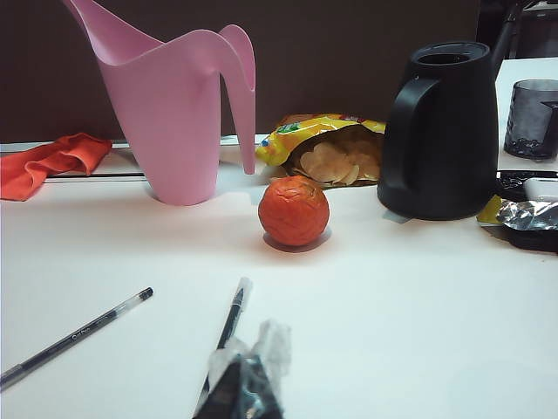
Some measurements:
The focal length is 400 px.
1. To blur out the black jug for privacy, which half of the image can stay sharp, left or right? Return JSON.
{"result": "left"}
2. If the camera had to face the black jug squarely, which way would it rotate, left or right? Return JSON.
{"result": "right"}
